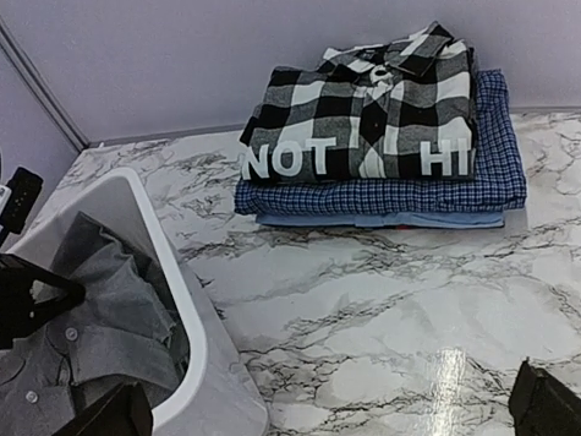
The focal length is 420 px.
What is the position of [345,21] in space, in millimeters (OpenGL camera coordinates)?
(69, 252, -498)

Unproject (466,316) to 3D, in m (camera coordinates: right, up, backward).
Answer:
(0.158, -0.091, -0.352)

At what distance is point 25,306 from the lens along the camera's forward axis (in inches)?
11.81

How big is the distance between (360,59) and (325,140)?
5.31 inches

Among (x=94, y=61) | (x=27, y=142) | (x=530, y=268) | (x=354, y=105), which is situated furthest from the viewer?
(x=27, y=142)

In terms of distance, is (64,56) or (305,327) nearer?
(305,327)

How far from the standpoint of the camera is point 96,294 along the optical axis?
1.221 feet

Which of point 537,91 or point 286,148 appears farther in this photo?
point 537,91

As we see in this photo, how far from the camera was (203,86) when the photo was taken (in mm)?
664

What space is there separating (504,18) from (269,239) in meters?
0.39

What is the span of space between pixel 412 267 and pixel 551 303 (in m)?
0.14

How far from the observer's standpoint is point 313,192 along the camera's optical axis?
1.373ft

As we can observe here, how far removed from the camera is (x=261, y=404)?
334mm

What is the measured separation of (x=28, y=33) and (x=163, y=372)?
0.73m

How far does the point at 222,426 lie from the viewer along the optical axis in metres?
0.27

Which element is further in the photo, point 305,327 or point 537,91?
point 537,91

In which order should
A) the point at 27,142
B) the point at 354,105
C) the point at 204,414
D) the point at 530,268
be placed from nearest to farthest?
the point at 204,414 < the point at 530,268 < the point at 354,105 < the point at 27,142

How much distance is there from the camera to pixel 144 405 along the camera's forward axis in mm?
96

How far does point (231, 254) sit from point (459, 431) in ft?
1.06

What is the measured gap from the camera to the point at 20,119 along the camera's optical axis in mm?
778

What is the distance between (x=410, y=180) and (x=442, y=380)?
0.600ft

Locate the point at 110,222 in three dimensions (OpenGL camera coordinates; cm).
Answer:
(-18.6, -0.6, -41.0)

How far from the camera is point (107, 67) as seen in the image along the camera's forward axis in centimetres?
69.6
